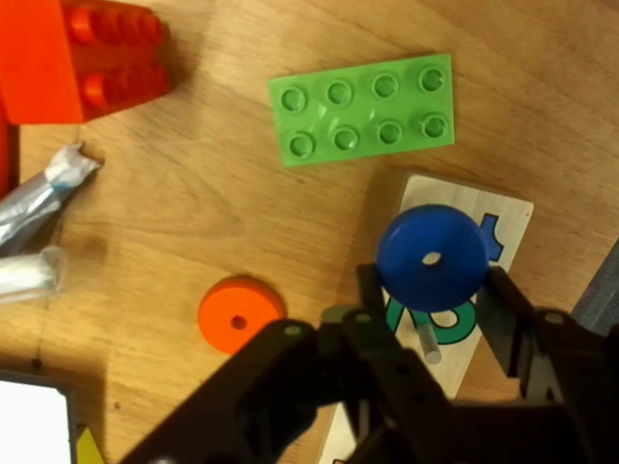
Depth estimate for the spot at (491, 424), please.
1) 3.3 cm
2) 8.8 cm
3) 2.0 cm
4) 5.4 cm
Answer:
2
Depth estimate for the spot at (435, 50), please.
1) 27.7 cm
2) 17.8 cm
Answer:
2
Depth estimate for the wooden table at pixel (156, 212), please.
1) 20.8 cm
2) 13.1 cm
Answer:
1
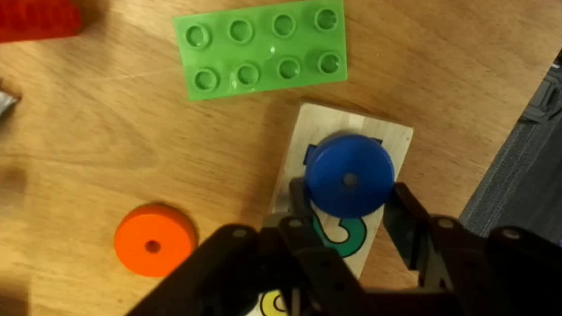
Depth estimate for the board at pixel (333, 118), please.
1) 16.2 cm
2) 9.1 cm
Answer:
1
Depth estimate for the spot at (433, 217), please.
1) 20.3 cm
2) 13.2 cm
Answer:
2
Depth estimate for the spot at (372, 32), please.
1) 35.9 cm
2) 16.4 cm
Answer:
2
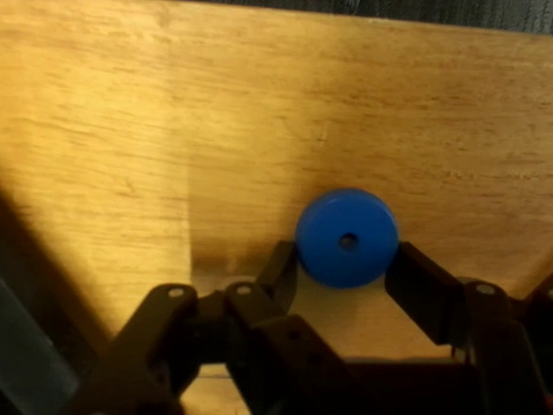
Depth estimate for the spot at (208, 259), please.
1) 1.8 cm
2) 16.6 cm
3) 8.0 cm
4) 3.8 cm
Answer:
2
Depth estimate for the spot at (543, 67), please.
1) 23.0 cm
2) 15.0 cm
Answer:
2
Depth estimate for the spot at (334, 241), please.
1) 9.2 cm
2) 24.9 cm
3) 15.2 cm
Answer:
3
